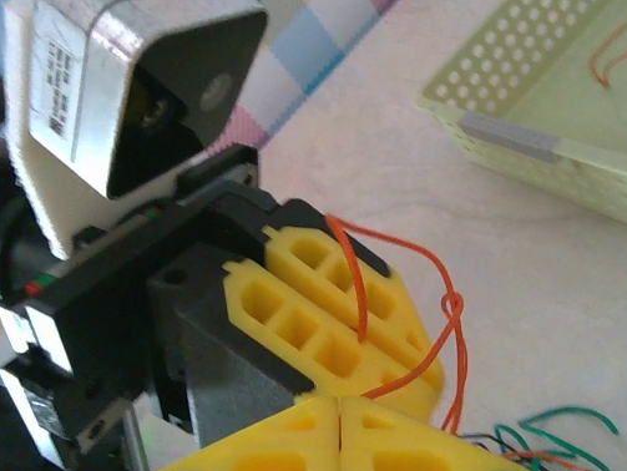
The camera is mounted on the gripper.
In the depth comparison of pixel <545, 252> and pixel <274, 368>, the closer one is pixel <274, 368>.
From where the picture was taken, pixel <249, 324> is about 4.6 inches away.
The camera is separated from pixel <606, 212> by 12.1 inches.
Of pixel <359, 156> and pixel <294, 437>, the camera is closer to pixel <294, 437>.
